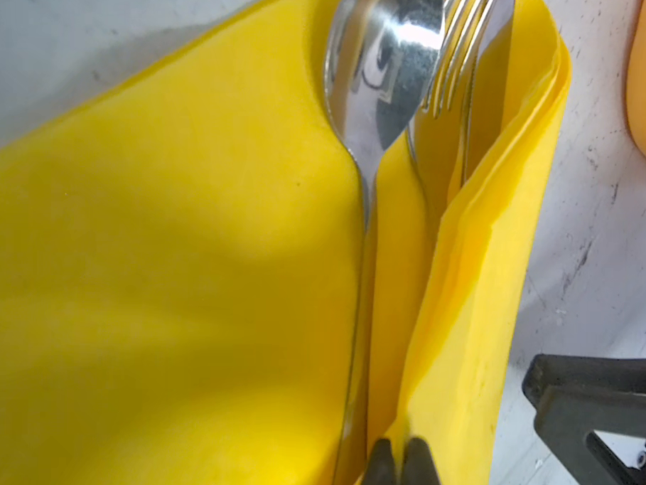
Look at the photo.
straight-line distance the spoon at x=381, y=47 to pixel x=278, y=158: 3 cm
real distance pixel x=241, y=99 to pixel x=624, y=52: 19 cm
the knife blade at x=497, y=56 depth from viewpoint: 14 cm
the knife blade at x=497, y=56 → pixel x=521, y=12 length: 2 cm
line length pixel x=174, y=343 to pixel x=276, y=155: 4 cm
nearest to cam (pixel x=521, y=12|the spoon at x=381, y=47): the spoon at x=381, y=47
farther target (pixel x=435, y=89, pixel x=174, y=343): pixel x=435, y=89
